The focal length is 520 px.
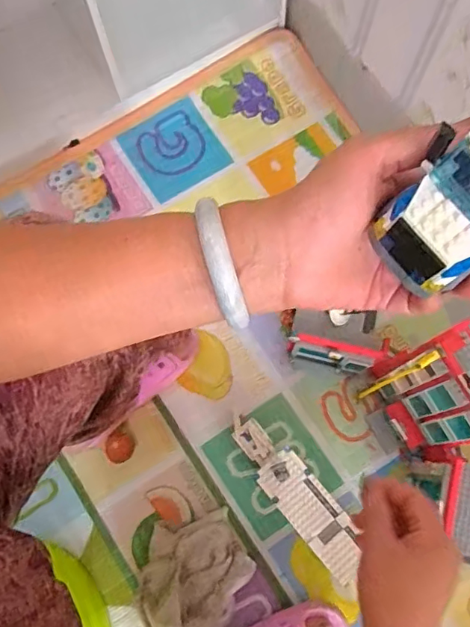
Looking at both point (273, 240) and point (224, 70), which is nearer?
point (273, 240)

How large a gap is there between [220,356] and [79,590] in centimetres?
38.3

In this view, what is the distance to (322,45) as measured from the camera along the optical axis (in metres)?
0.86

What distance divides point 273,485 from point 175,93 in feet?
2.13

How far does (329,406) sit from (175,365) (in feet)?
0.79

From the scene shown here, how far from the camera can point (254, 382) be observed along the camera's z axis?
782 mm

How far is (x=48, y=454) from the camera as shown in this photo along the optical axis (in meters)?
0.41

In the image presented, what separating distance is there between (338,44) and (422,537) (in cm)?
74.7

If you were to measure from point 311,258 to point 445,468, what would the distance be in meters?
0.49

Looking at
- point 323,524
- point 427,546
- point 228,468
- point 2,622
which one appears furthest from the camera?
point 228,468

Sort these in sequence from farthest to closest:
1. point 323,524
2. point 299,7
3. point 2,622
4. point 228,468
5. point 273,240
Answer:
point 299,7 > point 228,468 > point 323,524 > point 2,622 > point 273,240

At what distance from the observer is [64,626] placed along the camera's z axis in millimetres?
359

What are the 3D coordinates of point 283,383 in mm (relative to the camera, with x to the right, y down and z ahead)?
(74, 108, 777)

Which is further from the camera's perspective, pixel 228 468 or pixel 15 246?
pixel 228 468

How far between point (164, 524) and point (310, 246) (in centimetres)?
58.2

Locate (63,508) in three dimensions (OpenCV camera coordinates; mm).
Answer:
(-252, 289, 758)

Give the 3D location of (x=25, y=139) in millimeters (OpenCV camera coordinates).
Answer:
(-336, -278, 868)

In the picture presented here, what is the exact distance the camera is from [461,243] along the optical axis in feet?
0.80

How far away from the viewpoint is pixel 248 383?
783mm

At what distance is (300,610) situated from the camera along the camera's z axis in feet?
2.19

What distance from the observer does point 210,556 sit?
664 millimetres

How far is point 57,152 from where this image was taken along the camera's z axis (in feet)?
2.90

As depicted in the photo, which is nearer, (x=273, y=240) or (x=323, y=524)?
(x=273, y=240)
